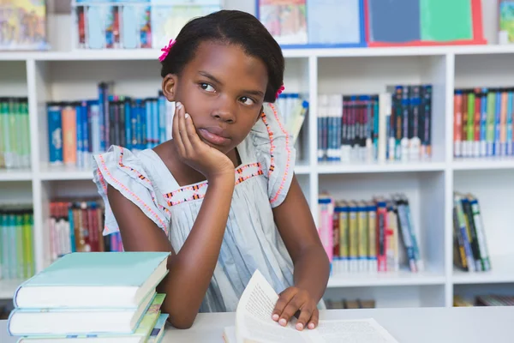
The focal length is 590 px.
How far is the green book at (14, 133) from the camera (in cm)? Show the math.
Endpoints: (13, 99), (14, 167)
Physical size ≈ 25.4 cm
Size in pixels = √((14 - 13)² + (167 - 99)²) = 68 px
Distance = focal length × physical size / size in pixels = 590 × 25.4 / 68 = 220.4 cm
